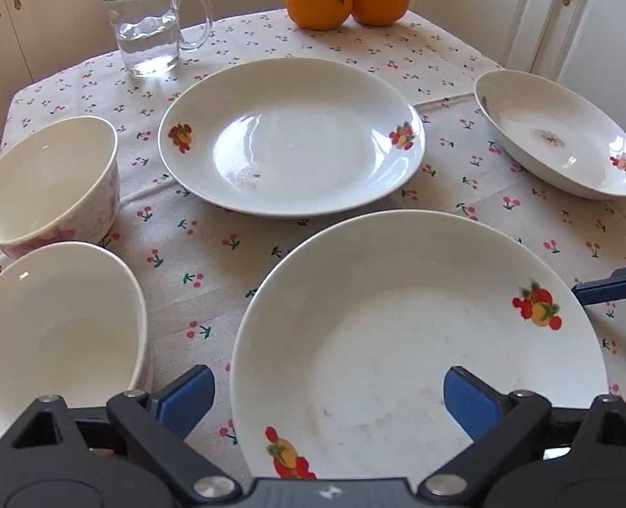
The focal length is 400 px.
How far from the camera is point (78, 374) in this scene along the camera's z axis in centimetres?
17.5

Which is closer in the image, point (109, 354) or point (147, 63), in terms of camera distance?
point (109, 354)

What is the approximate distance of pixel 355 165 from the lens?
0.892 feet

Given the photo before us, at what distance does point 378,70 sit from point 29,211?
335mm

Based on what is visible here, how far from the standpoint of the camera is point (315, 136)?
29.2cm

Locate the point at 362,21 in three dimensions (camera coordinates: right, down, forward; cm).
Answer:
(5.9, -29.8, 43.9)

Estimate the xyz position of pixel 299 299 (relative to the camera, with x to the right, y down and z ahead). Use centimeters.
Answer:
(-0.6, 2.1, 18.3)

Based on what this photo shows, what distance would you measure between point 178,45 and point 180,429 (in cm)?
38.3

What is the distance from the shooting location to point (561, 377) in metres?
0.17

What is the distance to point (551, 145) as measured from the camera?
11.94 inches

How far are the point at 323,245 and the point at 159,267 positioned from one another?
0.329 ft

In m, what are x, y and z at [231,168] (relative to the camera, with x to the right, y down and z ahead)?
(-0.056, -0.059, 0.263)

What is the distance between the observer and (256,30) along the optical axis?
0.42 m

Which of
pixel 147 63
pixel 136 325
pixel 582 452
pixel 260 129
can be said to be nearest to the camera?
pixel 582 452

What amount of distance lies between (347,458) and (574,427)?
10.8cm

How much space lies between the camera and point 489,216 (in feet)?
0.83

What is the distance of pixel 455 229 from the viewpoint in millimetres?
203

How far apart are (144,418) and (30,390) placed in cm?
13.0

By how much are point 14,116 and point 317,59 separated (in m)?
0.34

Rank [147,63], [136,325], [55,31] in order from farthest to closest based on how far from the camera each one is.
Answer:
[55,31] → [147,63] → [136,325]

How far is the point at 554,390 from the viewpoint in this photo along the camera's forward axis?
16.6 cm

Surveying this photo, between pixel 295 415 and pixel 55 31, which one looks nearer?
pixel 295 415

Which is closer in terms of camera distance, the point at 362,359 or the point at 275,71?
the point at 362,359
